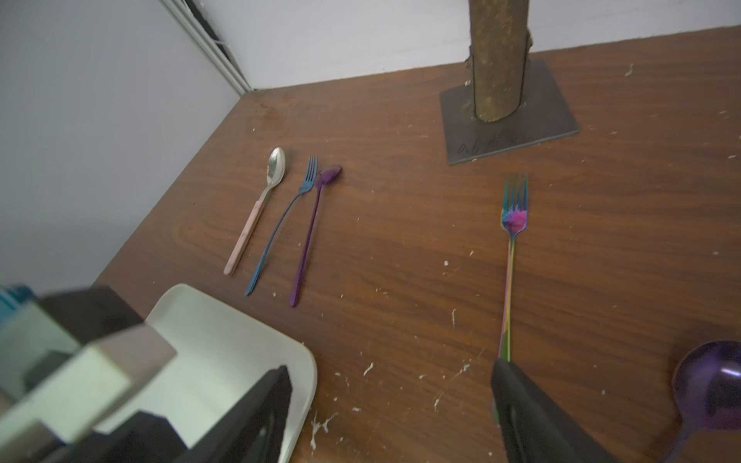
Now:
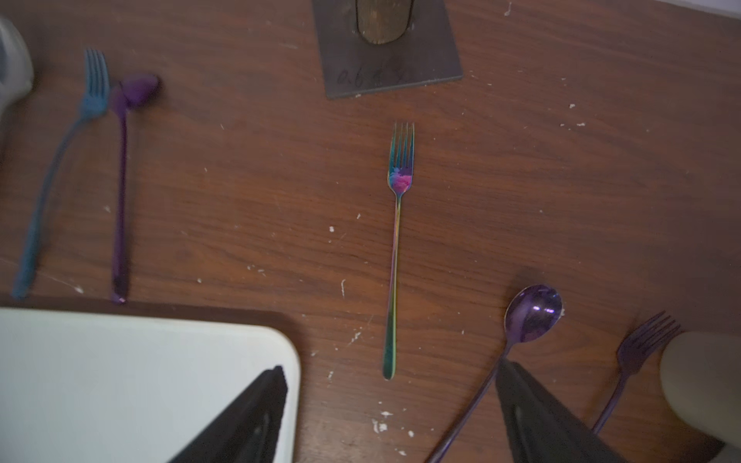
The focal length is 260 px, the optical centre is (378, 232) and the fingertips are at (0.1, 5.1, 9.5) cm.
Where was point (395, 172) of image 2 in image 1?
[510, 210]
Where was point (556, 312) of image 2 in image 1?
out of view
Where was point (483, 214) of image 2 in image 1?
[620, 254]
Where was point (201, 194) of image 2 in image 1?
[353, 235]
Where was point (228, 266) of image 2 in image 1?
[362, 287]
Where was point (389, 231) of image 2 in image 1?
[502, 266]
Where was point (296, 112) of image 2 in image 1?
[423, 177]
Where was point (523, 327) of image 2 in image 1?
[709, 399]
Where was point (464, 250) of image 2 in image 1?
[596, 291]
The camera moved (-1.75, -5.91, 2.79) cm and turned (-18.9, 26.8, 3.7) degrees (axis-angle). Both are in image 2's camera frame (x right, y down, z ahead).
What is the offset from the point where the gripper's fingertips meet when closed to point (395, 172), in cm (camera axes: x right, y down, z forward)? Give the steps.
Same point in image 1: (510, 210)
Lens distortion: small
Without the rotation = (510, 210) rotated by (18.9, -26.8, -3.7) degrees = (378, 120)
Disparity in y = 120 - 172 = -52 px
Pixels from centre = 120 - 232 = -112 px
Depth = (focal length × move down - pixels from centre × move ahead) / disparity = (260 × (-5.91) - (-112) × 2.79) / (-52) = (-1536.6 - (-312.48)) / (-52) = -1224.12 / (-52) = 23.5 cm
Right of the camera ≈ 1.5 cm
Down from the camera ≈ -5.1 cm
Offset = (right, down, depth) - fingertips = (1.5, -5.1, 23.5) - (0.1, 5.1, 9.5) = (1.4, -10.2, 14.0) cm
Is that point where the fingertips would close? no
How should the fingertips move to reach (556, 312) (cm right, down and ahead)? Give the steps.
Same point in image 1: out of view, so can't triangulate
Estimated depth ≈ 21.8 cm
Right of the camera ≈ 14.8 cm
Down from the camera ≈ 6.2 cm
Offset = (right, down, depth) - fingertips = (14.8, 6.2, 21.8) - (0.1, 5.1, 9.5) = (14.7, 1.1, 12.3) cm
Is that point where the fingertips would close? no
